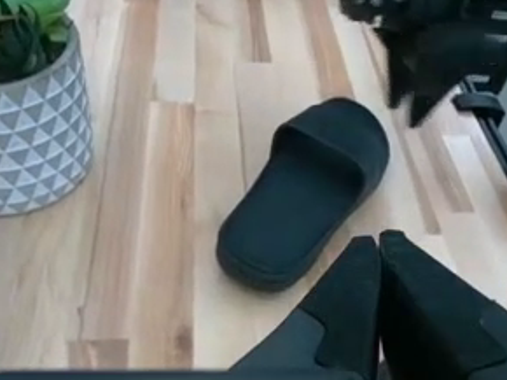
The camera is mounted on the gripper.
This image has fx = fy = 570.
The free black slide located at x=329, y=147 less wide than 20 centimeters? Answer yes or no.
yes
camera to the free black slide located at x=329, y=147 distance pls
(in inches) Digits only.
19.0
